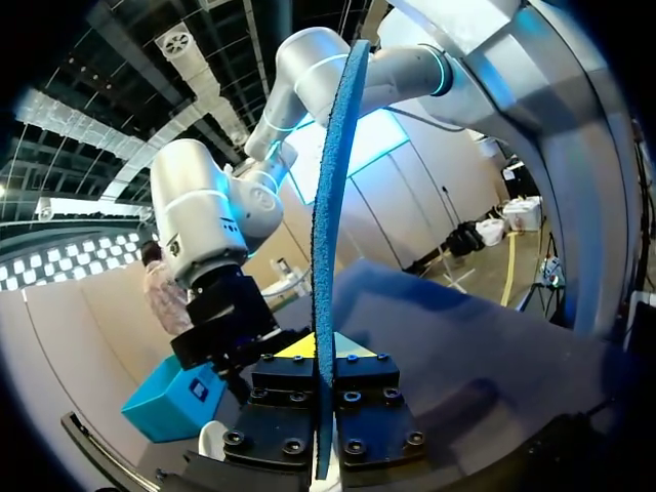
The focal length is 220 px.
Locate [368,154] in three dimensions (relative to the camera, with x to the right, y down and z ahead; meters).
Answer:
(0.305, -0.703, 1.445)

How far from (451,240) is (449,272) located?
51.3cm

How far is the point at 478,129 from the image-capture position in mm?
327

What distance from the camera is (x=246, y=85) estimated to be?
355.2 cm

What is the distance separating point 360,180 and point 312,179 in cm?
58.7

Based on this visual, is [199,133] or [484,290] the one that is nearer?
[484,290]

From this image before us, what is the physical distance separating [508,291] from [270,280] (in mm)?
2169

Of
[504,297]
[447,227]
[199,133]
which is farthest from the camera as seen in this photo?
[199,133]

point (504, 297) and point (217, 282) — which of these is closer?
point (217, 282)

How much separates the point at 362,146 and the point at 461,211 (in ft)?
4.909

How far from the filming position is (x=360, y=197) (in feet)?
6.901

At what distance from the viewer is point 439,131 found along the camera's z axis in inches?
76.39

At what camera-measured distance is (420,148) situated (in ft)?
6.590

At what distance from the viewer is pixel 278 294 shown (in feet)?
5.856

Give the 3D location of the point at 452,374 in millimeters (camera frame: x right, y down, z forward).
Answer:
(171, 167, 222)

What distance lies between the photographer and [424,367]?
0.267m

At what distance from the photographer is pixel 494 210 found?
79.66 inches
